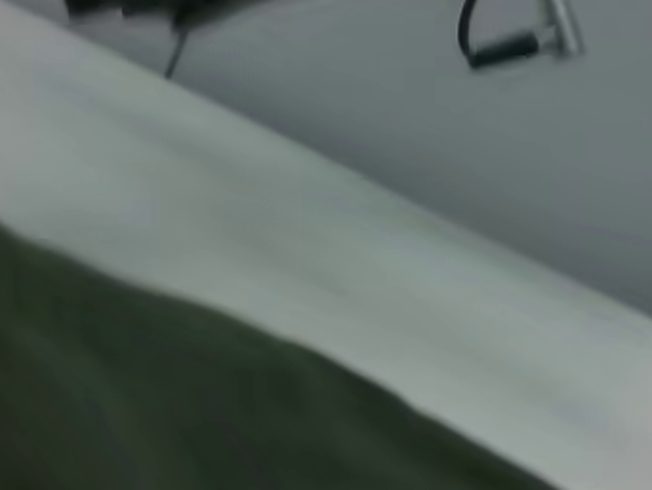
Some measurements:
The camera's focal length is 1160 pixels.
What's the distance from my viewpoint to the spot at column 448, row 21? about 79.1 cm
The spot at column 347, row 73 or the spot at column 651, row 349: which one is nearer the camera? the spot at column 651, row 349
Find the depth of the spot at column 521, row 136. about 80.7 cm
Tell me the distance from the viewpoint to the spot at column 389, row 56. about 80.4 cm
Not the pixel distance, the real one: how far is the spot at column 389, row 56 from the spot at column 347, row 73? about 3.1 cm
distance from the spot at column 353, row 256 to the spot at column 551, row 84? about 26.7 cm
